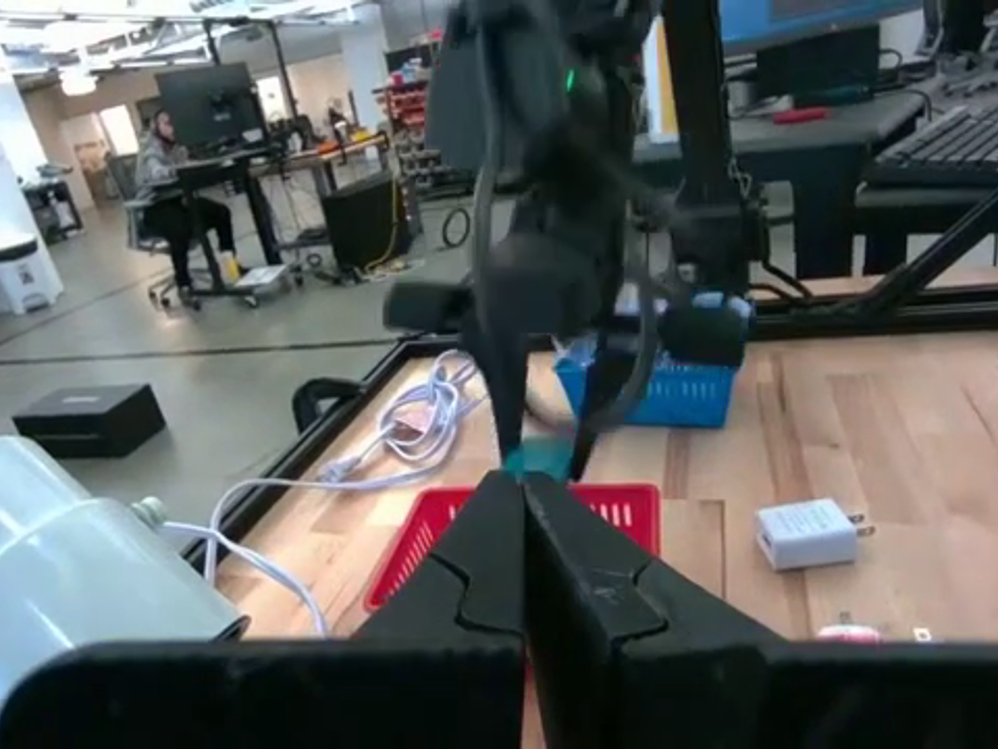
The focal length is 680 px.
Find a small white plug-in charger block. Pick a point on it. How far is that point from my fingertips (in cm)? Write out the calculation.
Where the fingertips would meet: pixel (526, 498), depth: about 11.0 cm
Small white plug-in charger block: pixel (811, 533), depth: about 39.0 cm
Ahead = object depth - fingertip depth = 39.0 - 11.0 = 28.0 cm
Right of the fingertips: about 19.3 cm
Down from the fingertips: about 7.0 cm
Distance = sqrt(ahead^2 + right^2 + down^2) = sqrt(28.0^2 + 19.3^2 + 7.0^2) = 34.7 cm
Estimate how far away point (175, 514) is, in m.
2.212
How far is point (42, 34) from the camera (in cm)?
482.8
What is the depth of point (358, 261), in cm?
441.9
